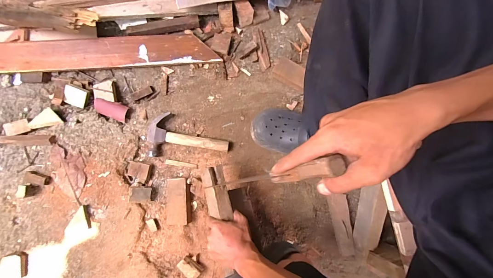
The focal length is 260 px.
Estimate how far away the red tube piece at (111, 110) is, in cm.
71.9
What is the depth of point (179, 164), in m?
0.705
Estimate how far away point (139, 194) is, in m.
0.665
